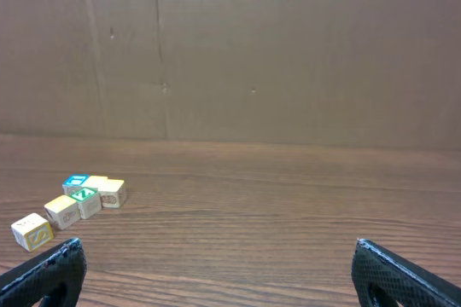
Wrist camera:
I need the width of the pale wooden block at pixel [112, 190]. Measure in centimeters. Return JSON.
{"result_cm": 3.6}
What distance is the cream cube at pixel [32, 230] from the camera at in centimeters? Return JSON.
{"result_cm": 32.9}
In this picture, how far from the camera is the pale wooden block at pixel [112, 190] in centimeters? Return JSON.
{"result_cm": 40.4}
